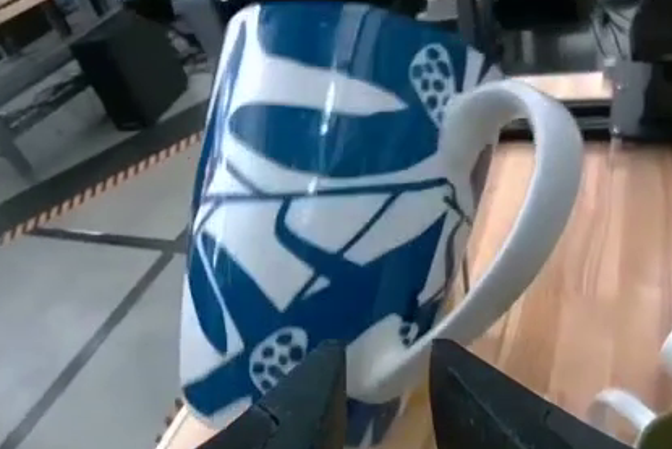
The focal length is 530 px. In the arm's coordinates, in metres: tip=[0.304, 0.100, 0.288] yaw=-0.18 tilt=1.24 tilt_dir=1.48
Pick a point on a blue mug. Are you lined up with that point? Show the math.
Blue mug: at (329, 219)
Spot straight below the gripper: (403, 392)
Error right in the image ~ -0.008 m
Error up in the image ~ 0.024 m
Image right, in the arm's axes = (cos(yaw), sin(yaw)) = (cos(-0.18), sin(-0.18)) = (0.984, -0.179)
Image up, in the arm's axes = (-sin(yaw), cos(yaw)) = (0.179, 0.984)
Move = error right * image right + error up * image up = -0.008 * (0.984, -0.179) + 0.024 * (0.179, 0.984) = (-0.004, 0.025) m
New position = tip + move = (0.304, 0.100) + (-0.004, 0.025) = (0.300, 0.125) m
Distance to move = sqrt((-0.004)**2 + 0.025**2) = 0.025 m
Lined up (within 0.02 m)? 0.025 >= 0.02, so no
